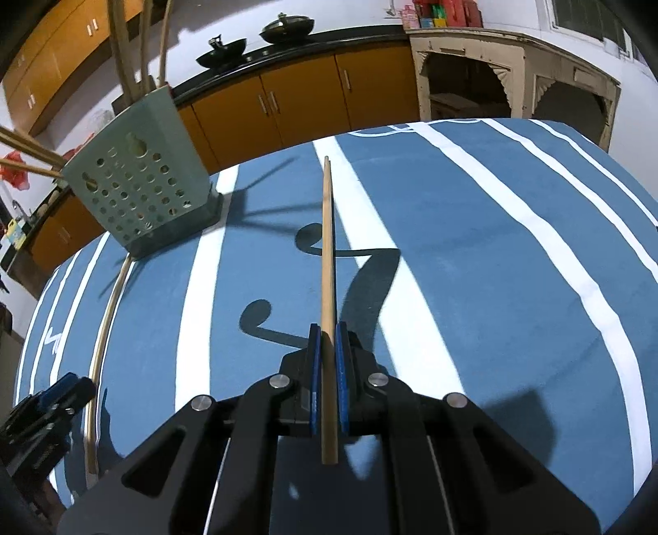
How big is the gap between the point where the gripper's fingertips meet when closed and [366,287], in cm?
3.9

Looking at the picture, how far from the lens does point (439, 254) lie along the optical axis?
0.506ft

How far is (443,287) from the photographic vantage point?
13.8cm

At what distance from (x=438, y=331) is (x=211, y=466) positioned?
0.388 ft

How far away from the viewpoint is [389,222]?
18.2 centimetres

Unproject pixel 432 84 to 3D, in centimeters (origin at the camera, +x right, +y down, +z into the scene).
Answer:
(55.6, -97.6, 101.5)

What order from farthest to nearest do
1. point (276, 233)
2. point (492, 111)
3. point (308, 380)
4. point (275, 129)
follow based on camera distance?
point (275, 129) → point (492, 111) → point (276, 233) → point (308, 380)

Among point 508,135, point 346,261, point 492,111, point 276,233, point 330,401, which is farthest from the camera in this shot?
point 492,111

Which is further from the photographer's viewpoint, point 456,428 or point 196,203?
point 196,203

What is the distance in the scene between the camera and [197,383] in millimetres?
129

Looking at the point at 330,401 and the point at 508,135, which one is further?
the point at 508,135

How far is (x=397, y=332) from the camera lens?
128 millimetres

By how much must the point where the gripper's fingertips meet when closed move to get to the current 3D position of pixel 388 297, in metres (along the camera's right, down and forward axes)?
(0.033, -0.019, 0.014)

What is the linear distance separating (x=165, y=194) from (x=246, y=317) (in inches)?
5.83

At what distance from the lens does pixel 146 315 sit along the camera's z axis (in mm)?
175

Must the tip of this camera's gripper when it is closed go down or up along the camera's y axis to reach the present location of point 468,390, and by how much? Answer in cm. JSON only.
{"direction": "down", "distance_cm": 2.3}

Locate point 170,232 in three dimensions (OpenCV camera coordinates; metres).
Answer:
(-0.164, -0.036, 0.226)

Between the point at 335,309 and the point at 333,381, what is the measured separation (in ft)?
0.15

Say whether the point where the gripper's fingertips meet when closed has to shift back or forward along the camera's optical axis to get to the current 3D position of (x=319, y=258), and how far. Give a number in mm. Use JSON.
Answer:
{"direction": "forward", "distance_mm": 45}

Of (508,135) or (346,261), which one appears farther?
(508,135)

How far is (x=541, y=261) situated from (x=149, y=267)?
345 mm

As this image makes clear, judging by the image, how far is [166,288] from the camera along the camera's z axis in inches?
7.48

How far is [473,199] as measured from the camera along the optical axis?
7.14 inches

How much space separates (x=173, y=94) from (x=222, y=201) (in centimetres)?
181.7

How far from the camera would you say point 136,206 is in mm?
191

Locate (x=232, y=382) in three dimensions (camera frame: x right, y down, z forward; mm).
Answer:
(-55, 65, 127)

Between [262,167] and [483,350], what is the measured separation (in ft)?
0.97
